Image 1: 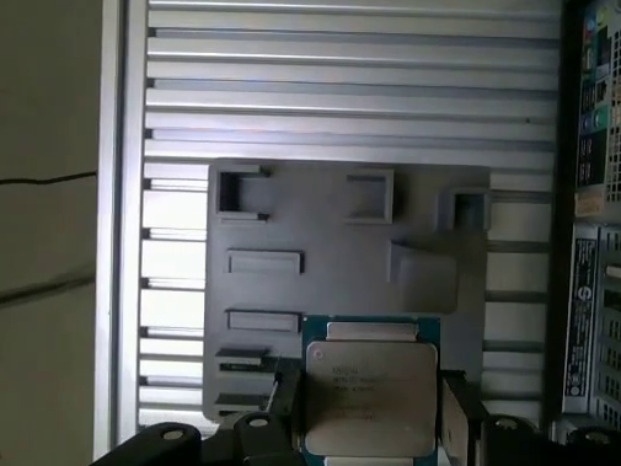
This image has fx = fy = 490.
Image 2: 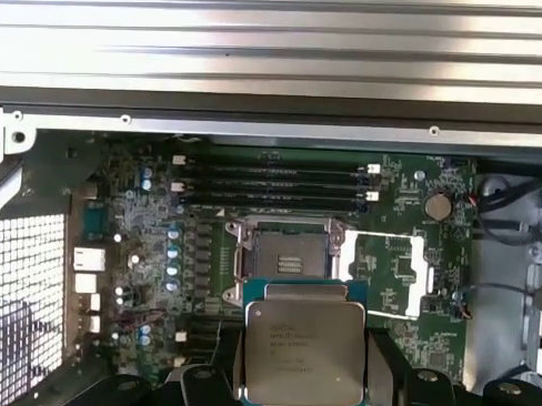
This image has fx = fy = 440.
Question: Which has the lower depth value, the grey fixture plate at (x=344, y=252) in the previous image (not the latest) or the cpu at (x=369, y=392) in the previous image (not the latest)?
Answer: Closer: the cpu

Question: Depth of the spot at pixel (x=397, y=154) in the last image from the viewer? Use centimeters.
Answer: Approximately 34.7 centimeters.

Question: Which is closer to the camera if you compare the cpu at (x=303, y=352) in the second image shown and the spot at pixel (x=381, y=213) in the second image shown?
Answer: The cpu at (x=303, y=352) in the second image shown is closest.

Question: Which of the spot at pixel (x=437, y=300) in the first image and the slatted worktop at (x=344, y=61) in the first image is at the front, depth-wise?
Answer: The spot at pixel (x=437, y=300) in the first image is in front.

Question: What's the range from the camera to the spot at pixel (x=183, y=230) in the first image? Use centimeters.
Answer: I'd estimate 39.1 centimeters.

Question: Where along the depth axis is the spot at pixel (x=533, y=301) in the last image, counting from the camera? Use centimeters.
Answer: Looks like 27.9 centimeters.

